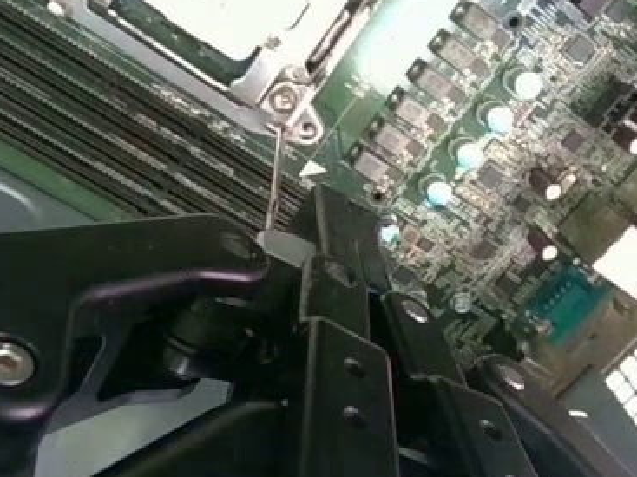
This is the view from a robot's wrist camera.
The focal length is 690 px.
Less than 350mm from the camera: is that where point x=184, y=35 is? Format: JSON
Answer: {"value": true}
which of point x=412, y=39 and point x=193, y=330 does the camera see from farther away
Format: JSON
Answer: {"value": "point x=412, y=39"}
Estimate depth: point x=335, y=111. Give it in millimetres. Roughly is fine. Format: JSON
Answer: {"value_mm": 217}
please estimate depth for point x=577, y=337
Give it in millimetres. Roughly is fine. Format: JSON
Answer: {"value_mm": 242}
How far into the scene is point x=339, y=59, counting from the camera, in millimetres? Roughly is fine. Format: JSON
Answer: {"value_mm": 206}
i need the depth for point x=169, y=281
Give it in millimetres. Roughly is fine. Format: JSON
Answer: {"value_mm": 97}
